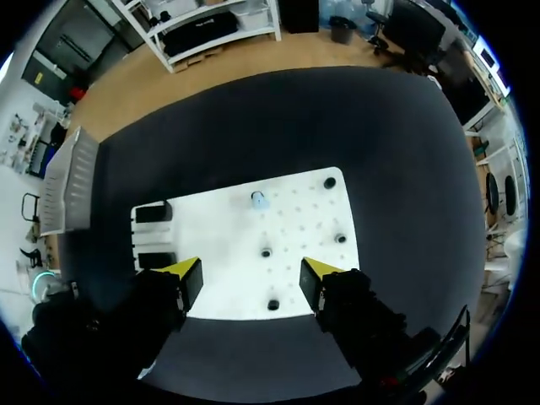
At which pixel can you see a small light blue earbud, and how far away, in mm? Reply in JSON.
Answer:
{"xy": [259, 200], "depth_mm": 182}

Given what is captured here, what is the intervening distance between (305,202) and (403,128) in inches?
7.88

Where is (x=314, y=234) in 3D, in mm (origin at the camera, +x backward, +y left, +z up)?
(-181, -60, -40)

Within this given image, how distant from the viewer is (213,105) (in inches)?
9.70

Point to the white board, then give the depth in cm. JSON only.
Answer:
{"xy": [229, 229], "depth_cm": 19.8}

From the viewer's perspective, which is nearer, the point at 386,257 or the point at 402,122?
the point at 386,257

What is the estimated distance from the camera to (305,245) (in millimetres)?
180

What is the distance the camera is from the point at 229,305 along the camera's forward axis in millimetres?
179

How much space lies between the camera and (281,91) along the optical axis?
230 millimetres

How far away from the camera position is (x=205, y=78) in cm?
124.2

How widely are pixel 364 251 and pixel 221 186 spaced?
0.610 feet

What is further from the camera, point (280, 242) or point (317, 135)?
point (317, 135)

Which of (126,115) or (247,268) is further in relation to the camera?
(126,115)

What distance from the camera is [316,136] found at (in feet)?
0.679

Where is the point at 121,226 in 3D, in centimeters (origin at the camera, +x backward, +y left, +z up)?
(-23.3, 22.8, -4.9)

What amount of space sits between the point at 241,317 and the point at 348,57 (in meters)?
1.825

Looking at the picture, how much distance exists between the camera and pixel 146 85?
139.8cm

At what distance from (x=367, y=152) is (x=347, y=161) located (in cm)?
3.4

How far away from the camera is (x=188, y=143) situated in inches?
9.37
